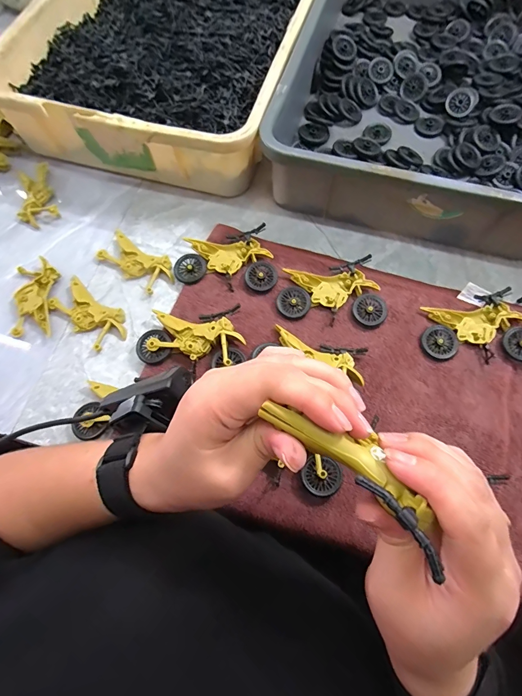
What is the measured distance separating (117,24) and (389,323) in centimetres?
57.3

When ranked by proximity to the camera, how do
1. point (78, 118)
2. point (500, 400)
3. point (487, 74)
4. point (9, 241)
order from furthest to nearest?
point (487, 74) → point (9, 241) → point (78, 118) → point (500, 400)

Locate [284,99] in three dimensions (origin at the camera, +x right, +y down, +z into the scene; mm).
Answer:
(27, -282, 405)

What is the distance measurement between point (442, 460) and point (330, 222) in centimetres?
35.8

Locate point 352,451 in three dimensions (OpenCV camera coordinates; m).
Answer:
(0.043, 0.049, 0.170)

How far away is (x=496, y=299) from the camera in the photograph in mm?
388

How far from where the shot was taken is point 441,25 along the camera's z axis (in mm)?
577

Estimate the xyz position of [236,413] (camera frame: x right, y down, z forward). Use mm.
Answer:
(-12, 32, 172)

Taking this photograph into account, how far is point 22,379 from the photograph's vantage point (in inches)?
15.12

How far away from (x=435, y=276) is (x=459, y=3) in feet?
1.69

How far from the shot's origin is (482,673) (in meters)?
0.20

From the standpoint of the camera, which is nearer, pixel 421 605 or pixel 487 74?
pixel 421 605

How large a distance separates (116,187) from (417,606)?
0.54m

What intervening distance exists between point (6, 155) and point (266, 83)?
37.6 cm

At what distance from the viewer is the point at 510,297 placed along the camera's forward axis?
410 mm

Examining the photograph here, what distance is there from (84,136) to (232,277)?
262 mm

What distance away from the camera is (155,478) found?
7.95 inches

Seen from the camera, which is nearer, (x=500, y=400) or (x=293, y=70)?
(x=500, y=400)

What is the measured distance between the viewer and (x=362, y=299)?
398 mm

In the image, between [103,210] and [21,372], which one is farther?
[103,210]

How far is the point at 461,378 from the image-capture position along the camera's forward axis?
36.8cm

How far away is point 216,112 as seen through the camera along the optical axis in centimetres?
46.5

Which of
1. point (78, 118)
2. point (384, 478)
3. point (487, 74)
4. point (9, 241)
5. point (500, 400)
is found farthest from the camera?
point (487, 74)
